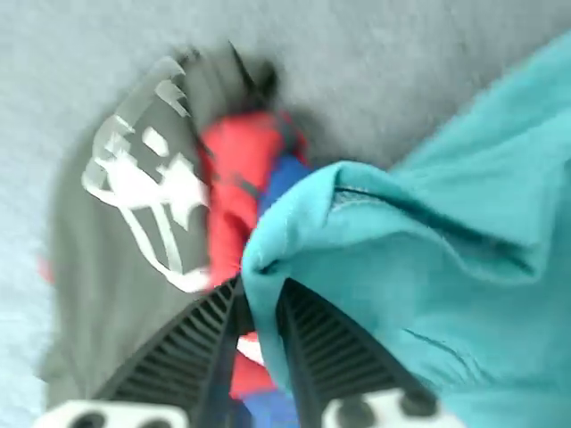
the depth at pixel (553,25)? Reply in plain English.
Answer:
The depth is 20.8 centimeters.
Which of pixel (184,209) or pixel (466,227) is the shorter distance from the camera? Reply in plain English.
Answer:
pixel (466,227)
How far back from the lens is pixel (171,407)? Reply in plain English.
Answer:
It's 7.6 centimeters away.
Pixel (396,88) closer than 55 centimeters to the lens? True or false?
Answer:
true
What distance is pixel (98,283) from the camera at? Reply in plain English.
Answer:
23.7 centimeters from the camera.
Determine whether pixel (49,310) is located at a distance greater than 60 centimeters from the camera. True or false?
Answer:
false
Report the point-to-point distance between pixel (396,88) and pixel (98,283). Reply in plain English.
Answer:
My estimate is 20.7 centimeters.
